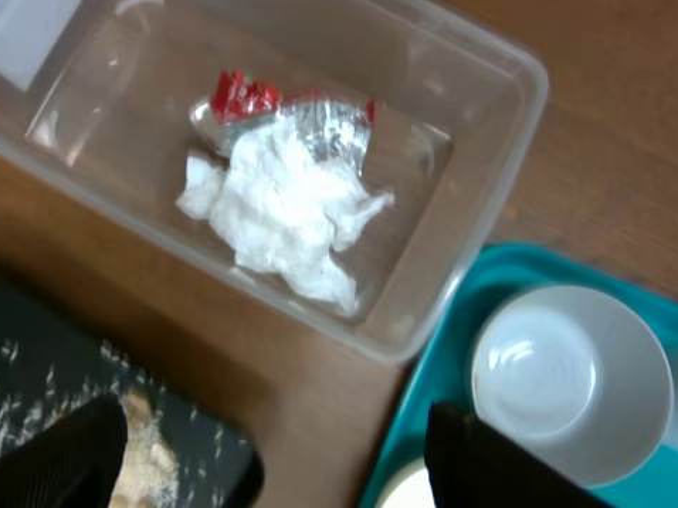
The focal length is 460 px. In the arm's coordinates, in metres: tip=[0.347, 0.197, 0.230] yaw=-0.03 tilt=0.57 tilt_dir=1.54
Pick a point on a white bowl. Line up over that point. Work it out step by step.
White bowl: at (569, 368)
Going straight down, the gripper lands at: (275, 337)
Offset right in the picture ≈ 0.205 m
Offset up in the picture ≈ -0.019 m
Picture right, in the arm's axes = (cos(yaw), sin(yaw)) = (cos(-0.03), sin(-0.03)) = (1.000, -0.030)
Picture up, in the arm's axes = (-sin(yaw), cos(yaw)) = (0.030, 1.000)
Move = offset right × picture right + offset up × picture up = 0.205 × (1.000, -0.030) + (-0.019) × (0.030, 1.000) = (0.204, -0.025) m
New position = tip + move = (0.347, 0.197) + (0.204, -0.025) = (0.551, 0.172) m
Distance to move = √(0.204² + (-0.025)²) = 0.206 m
Already lined up (within 0.02 m)? 0.206 ≥ 0.02, so no
